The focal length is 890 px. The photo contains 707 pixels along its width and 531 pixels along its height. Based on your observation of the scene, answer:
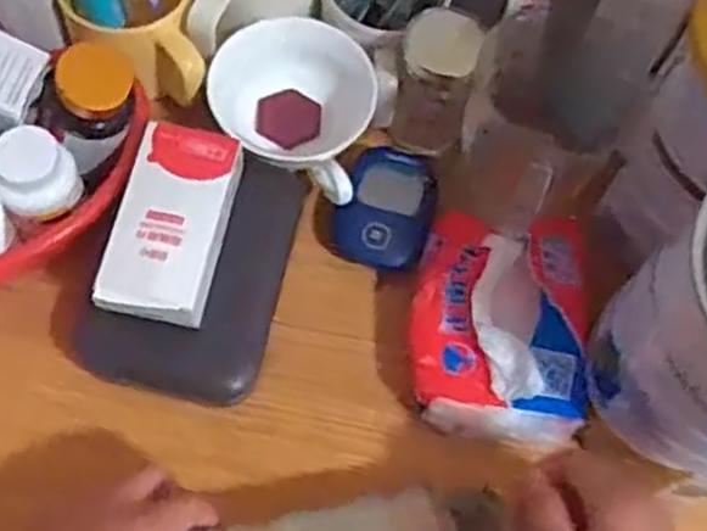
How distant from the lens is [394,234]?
55.5cm

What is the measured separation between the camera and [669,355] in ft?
1.340

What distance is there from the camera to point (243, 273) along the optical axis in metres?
0.526

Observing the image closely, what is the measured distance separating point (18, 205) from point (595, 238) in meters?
0.350

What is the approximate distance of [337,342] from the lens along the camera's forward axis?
21.29 inches

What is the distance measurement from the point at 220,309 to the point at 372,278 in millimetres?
100

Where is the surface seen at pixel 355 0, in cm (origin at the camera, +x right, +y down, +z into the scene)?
(0.2, -17.3, 58.1)

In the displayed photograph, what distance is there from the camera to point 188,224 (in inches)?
18.84

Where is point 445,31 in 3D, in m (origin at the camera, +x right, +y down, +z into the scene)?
(0.055, -0.140, 0.532)

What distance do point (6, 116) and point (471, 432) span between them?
0.308m

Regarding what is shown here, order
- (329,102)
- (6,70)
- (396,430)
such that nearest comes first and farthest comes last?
(6,70), (396,430), (329,102)

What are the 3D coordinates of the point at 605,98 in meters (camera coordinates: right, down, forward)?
(0.138, -0.092, 0.490)

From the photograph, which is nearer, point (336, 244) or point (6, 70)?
point (6, 70)

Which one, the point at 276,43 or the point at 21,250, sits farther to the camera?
the point at 276,43

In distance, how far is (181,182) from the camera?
0.487 metres

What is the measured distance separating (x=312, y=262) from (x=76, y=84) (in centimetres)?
17.5

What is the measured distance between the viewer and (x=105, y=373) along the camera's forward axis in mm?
506

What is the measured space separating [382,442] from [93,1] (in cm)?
31.7

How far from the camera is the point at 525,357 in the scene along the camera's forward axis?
49.8cm

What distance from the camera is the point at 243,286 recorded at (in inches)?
20.62

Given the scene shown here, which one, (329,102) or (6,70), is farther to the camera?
(329,102)

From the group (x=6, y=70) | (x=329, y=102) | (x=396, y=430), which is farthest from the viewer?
(x=329, y=102)

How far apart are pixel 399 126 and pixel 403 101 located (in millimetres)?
17
